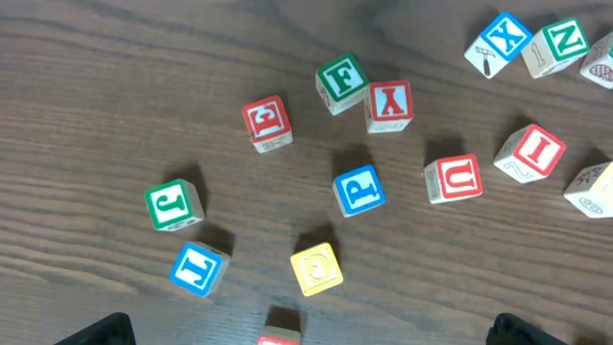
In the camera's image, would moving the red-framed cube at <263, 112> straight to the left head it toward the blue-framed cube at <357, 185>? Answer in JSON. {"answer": "no"}
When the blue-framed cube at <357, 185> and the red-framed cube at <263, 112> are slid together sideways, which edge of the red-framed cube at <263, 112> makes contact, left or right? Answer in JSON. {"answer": "right"}
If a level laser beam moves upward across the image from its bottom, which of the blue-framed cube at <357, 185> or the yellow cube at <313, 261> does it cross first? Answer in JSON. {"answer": "the yellow cube"}
